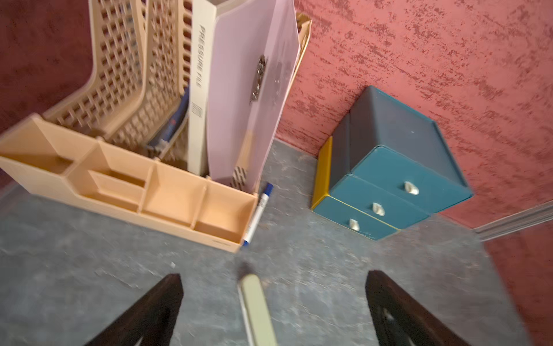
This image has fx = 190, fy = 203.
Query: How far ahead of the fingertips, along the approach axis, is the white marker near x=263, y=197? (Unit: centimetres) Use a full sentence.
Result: In the gripper's forward direction, the gap from the tips to the white marker near x=263, y=197 measures 29.3 cm.
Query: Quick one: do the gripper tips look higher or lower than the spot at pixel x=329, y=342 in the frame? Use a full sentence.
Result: In the frame, the gripper tips appear higher than the spot at pixel x=329, y=342.
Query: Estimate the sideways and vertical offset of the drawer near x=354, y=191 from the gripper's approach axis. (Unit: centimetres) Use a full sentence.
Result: Aligning the claw with the drawer near x=354, y=191 in the gripper's frame takes 15.9 cm right and 11.9 cm down.
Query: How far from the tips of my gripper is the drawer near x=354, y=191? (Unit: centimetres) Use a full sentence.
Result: Measured from the fingertips, the drawer near x=354, y=191 is 33.0 cm away.
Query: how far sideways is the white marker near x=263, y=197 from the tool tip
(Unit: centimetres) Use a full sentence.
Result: Lining my fingers up with the white marker near x=263, y=197 takes a sideways move of 2.2 cm left.
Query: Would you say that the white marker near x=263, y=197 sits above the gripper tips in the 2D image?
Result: Yes.
